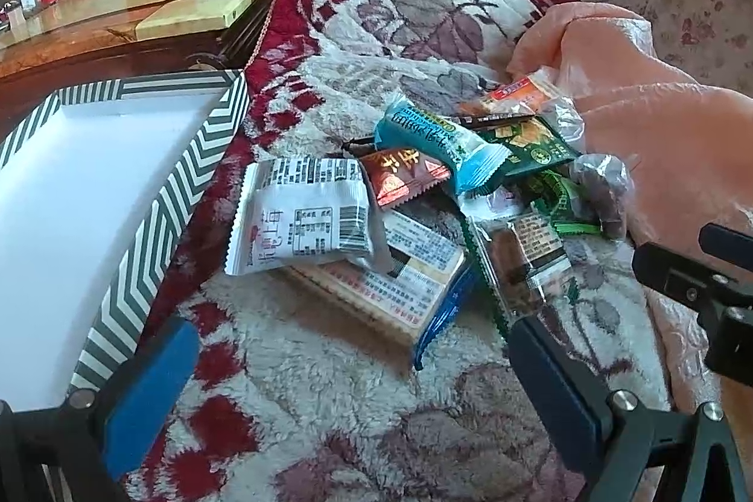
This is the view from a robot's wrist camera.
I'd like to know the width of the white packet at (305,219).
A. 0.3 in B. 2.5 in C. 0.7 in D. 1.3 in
B.
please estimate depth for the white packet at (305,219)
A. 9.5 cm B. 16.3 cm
B.
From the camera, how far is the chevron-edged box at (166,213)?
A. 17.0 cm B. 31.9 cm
A.
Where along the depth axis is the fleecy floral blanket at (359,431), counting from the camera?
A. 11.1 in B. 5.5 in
B.
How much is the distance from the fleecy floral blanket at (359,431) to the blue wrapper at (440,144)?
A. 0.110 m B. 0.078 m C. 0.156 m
C.
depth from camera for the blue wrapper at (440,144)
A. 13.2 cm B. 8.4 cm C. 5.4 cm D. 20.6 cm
D.
